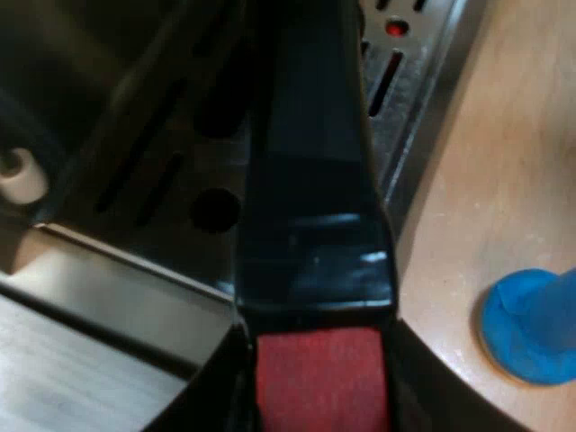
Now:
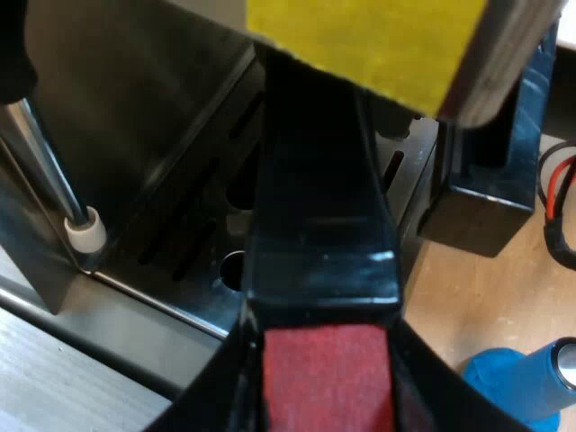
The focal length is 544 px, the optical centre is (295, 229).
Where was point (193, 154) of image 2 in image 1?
[152, 78]
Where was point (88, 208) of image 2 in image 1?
[15, 151]
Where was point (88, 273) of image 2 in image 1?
[38, 226]
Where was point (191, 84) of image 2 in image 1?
out of view
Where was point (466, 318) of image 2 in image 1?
[488, 239]
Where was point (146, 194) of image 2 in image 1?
[99, 130]
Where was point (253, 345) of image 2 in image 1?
on the gripper
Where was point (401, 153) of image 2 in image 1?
[400, 54]
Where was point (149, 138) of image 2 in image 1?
[89, 61]
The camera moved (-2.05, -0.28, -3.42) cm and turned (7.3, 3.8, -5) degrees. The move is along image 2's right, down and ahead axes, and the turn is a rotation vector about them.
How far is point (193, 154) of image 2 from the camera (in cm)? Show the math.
Same point in image 1: (152, 78)
Lens distortion: small
Corrected for the turn = (152, 78) rotated by (-7.3, -3.8, 5) degrees = (128, 135)
Parallax in x = 128 - 193 = -65 px
Pixels from centre = 128 - 295 = -167 px
Depth = (focal length * move right - pixels from centre * move ahead) / parallax = (544 * (-2.05) - (-167) * (-3.42)) / (-65) = (-1115.2 - 571.14) / (-65) = -1686.34 / (-65) = 25.9 cm
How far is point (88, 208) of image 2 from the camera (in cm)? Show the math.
Same point in image 1: (15, 151)
Lens distortion: small
Corrected for the turn = (15, 151) rotated by (-7.3, -3.8, 5) degrees = (-23, 193)
Parallax in x = -23 - 88 = -111 px
Pixels from centre = -23 - 295 = -318 px
Depth = (focal length * move right - pixels from centre * move ahead) / parallax = (544 * (-2.05) - (-318) * (-3.42)) / (-111) = (-1115.2 - 1087.56) / (-111) = -2202.76 / (-111) = 19.8 cm
